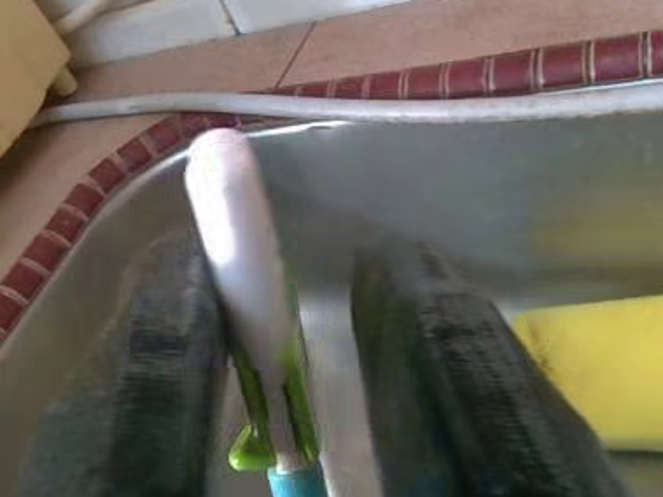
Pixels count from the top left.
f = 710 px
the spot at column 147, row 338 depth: 2.8 in
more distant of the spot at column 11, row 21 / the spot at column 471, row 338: The spot at column 11, row 21
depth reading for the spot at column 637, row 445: 12.9 in
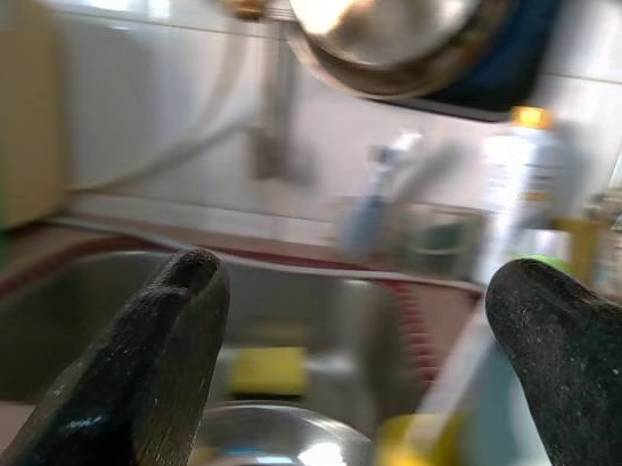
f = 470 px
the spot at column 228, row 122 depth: 25.3 in
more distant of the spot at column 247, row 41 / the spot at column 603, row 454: The spot at column 247, row 41
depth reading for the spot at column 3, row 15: 19.8 in
